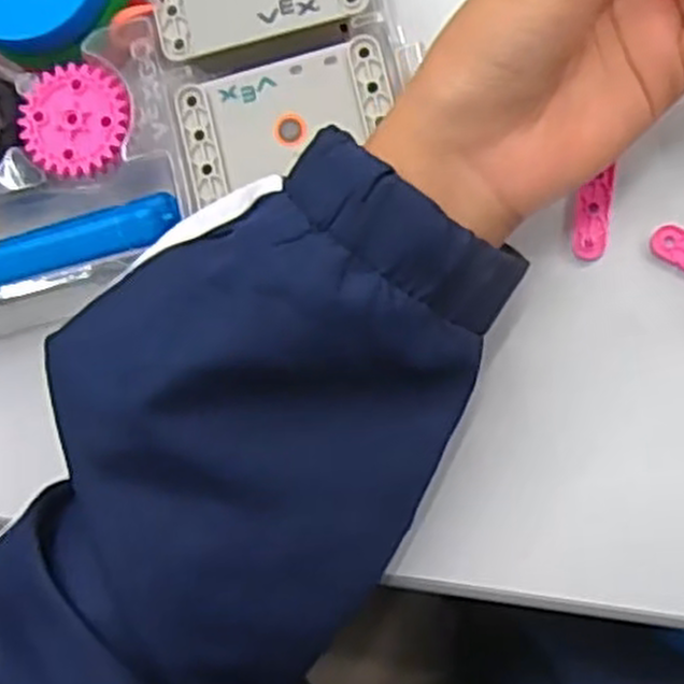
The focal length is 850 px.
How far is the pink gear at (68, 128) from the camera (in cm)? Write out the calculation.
Edges: (74, 63), (74, 180)
Actual span ≈ 4.2 cm
Span in pixels = 180 − 63 = 117 px
Distance = focal length × actual span ÷ span in pixels = 850 × 4.2 ÷ 117 = 30.5 cm
